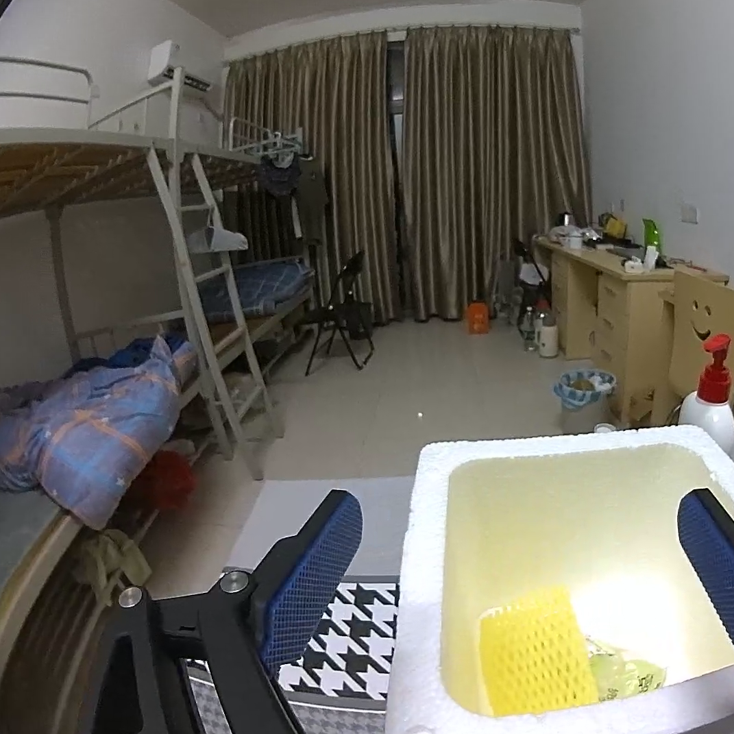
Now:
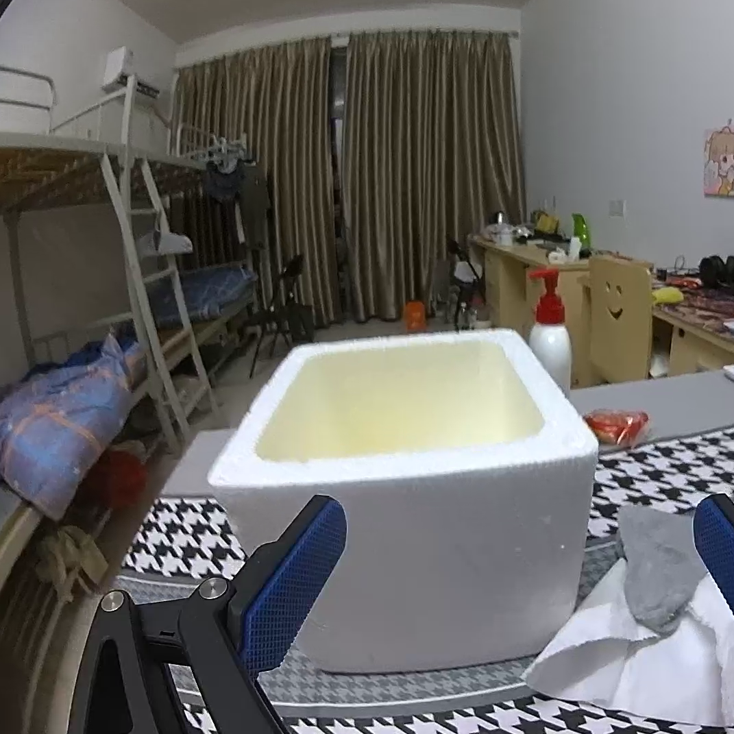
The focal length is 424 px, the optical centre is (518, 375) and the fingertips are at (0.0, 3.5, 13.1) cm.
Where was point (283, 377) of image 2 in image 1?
[431, 506]
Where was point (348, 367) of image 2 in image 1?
[502, 479]
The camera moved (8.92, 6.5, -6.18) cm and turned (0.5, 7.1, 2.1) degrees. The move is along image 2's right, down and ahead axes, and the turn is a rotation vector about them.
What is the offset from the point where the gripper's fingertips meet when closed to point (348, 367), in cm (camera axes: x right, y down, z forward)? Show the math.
In image 1: (502, 479)
Lens distortion: small
Corrected for the turn = (502, 479) rotated by (-0.5, -7.1, -2.1) degrees = (453, 486)
Disparity in y = 486 - 367 = 119 px
Pixels from centre = 486 - 375 = 111 px
Depth = (focal length * move down - pixels from centre * move ahead) / disparity = (424 * 6.5 - 111 * (-6.18)) / 119 = (2756 - (-685.98)) / 119 = 3441.98 / 119 = 28.9 cm
Right of the camera ~ -12.3 cm
Down from the camera ~ -0.6 cm
Offset = (right, down, depth) - fingertips = (-12.3, -0.6, 28.9) - (0.0, 3.5, 13.1) = (-12.3, -4.1, 15.8) cm
Would the fingertips close on that exact spot? no
